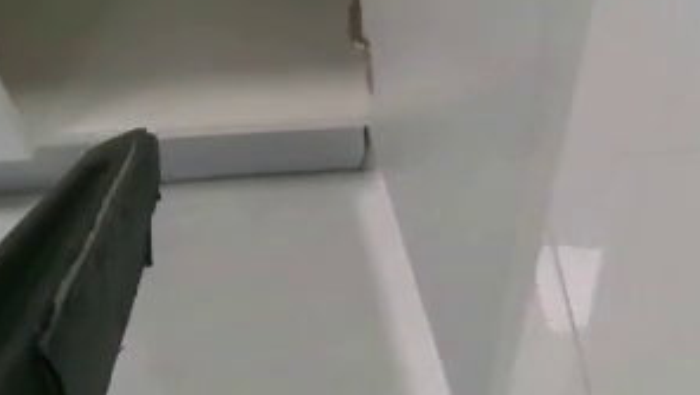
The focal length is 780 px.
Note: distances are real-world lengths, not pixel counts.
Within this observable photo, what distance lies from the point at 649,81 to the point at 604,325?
1.223 feet

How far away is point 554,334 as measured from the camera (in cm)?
77.3

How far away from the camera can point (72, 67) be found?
874 mm

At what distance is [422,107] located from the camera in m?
0.53

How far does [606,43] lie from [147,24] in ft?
1.96

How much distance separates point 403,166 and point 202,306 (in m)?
0.29

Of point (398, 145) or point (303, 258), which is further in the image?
point (303, 258)

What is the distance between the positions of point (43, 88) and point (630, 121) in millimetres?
687

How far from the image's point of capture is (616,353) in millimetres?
756

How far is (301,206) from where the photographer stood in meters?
0.89

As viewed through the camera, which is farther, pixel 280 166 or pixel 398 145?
pixel 280 166

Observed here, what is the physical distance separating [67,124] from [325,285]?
0.32m

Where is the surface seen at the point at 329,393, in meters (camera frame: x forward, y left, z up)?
(0.754, 0.018, -0.190)

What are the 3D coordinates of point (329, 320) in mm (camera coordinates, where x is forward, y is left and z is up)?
(802, 19, -126)

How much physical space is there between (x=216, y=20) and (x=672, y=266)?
582mm

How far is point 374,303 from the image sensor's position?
0.81 meters

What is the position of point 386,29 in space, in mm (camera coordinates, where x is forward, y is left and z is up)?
(616, -30, 135)

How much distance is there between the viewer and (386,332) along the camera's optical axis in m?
0.79

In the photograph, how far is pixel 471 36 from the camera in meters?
0.38

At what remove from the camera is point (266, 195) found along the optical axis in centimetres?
90.7

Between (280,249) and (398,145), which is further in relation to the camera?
(280,249)
